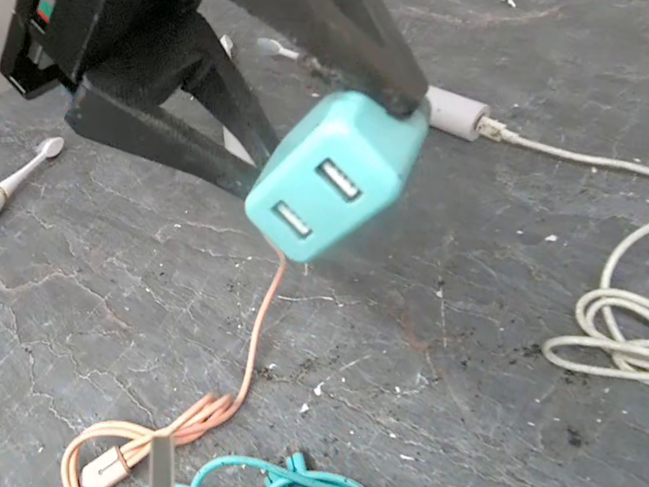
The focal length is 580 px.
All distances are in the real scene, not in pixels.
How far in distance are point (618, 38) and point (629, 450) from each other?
1.149 feet

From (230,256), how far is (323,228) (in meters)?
0.231

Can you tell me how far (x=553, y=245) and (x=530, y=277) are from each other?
2.9 centimetres

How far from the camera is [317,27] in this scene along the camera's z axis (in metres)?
0.142

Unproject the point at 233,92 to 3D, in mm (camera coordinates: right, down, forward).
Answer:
(-32, -48, 199)

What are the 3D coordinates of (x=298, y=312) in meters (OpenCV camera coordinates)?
(-0.018, 0.039, 0.355)

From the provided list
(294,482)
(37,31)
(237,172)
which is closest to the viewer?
(37,31)

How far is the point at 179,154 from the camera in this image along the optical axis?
0.568ft

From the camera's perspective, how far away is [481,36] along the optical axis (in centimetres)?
56.4

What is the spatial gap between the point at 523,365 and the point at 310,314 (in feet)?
0.363

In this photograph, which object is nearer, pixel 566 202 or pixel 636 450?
pixel 636 450

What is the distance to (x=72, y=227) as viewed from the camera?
0.408m

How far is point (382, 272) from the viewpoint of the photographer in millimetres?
377

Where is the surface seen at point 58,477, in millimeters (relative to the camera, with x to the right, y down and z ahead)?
(-138, 115, 276)

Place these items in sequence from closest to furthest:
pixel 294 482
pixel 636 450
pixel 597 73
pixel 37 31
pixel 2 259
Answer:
pixel 37 31 → pixel 294 482 → pixel 636 450 → pixel 2 259 → pixel 597 73

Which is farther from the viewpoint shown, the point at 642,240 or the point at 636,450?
the point at 642,240

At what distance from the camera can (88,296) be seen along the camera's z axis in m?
0.362

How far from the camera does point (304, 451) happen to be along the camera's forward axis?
0.295 metres

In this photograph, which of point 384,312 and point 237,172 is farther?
point 384,312

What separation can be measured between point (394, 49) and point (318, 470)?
197mm

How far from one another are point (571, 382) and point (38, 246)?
1.110ft

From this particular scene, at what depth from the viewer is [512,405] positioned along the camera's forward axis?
317 millimetres

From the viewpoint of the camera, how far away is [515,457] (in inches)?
11.73
